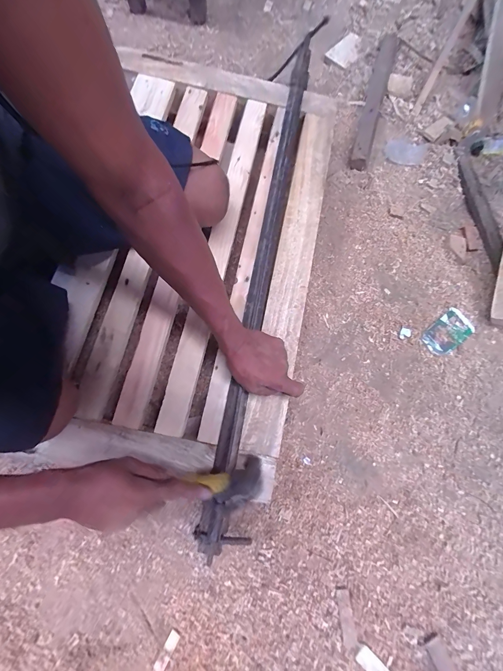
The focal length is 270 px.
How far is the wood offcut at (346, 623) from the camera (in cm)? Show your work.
Endpoints: (341, 587), (352, 652)
True size ≈ 11.2 cm
Size in the image = √((352 - 341)² + (652 - 587)²) = 66 px
Depth = focal length × true size / size in the image = 270 × 11.2 / 66 = 45.8 cm
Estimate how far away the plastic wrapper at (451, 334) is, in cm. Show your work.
Endpoints: (429, 351), (466, 318)
True size ≈ 12.0 cm
Size in the image = √((466 - 429)² + (351 - 318)²) = 50 px
Depth = focal length × true size / size in the image = 270 × 12.0 / 50 = 64.8 cm
